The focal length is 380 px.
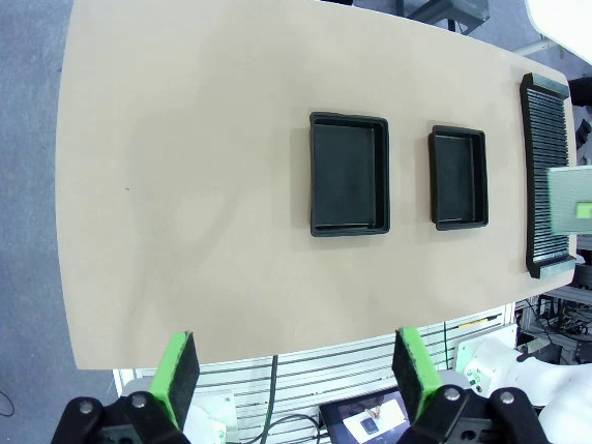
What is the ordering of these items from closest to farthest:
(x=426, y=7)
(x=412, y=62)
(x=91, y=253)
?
1. (x=91, y=253)
2. (x=412, y=62)
3. (x=426, y=7)

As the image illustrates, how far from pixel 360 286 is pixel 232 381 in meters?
0.33

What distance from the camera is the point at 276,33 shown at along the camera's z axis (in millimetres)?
549

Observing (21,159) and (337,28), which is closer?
(337,28)

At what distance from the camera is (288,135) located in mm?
567

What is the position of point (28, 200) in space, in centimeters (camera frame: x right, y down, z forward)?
(-100.9, -8.3, 115.2)

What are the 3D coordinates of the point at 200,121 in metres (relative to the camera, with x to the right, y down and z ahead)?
(-0.141, -0.148, 0.523)

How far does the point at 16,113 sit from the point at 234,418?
1.32 metres

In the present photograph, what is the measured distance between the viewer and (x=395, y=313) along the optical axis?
65.3 centimetres

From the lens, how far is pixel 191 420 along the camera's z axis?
0.65 metres

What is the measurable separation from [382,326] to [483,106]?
0.50 m

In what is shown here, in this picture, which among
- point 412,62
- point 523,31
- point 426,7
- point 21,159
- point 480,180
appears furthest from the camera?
point 523,31

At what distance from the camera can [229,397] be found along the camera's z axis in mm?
694

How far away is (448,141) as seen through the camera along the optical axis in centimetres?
66.8

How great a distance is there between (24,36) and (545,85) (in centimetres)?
177.4

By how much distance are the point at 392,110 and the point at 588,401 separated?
0.71 m

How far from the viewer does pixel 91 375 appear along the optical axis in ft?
4.17

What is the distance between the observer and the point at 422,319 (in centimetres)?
67.4

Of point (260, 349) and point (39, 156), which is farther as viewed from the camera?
point (39, 156)

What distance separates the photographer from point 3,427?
112.8cm

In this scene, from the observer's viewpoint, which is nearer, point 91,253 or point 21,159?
point 91,253

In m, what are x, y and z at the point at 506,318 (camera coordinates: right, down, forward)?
(0.614, 0.280, 0.944)

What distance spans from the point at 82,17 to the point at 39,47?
1014 millimetres
